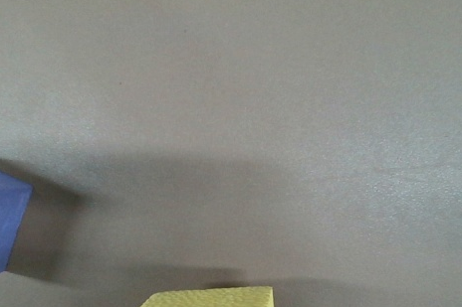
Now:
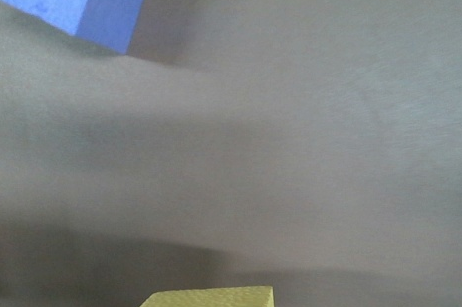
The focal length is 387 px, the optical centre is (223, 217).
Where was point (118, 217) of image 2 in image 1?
out of view
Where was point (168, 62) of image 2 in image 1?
[44, 279]
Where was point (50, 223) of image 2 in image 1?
out of view
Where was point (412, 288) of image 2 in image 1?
out of view
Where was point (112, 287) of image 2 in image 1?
out of view
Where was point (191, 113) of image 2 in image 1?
out of view
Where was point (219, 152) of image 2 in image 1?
out of view
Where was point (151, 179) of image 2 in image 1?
out of view
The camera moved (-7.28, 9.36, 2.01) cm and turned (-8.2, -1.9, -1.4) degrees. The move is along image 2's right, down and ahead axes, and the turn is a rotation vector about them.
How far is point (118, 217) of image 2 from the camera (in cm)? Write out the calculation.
In image 1: out of view, so can't triangulate
Depth by eye ≈ 25.5 cm
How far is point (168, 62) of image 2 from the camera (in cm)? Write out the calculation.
In image 1: (44, 279)
Lens distortion: small
Without the rotation = (44, 279) rotated by (8.2, 1.9, 1.4) degrees = (61, 219)
Shift in y = 219 - 62 = 157 px
Pixels from centre = 219 - 217 = 2 px
Depth = (focal length · move down - pixels from centre · move ahead) / shift = (387 · 9.36 - 2 · 2.01) / 157 = (3622.32 - 4.02) / 157 = 3618.3 / 157 = 23.0 cm
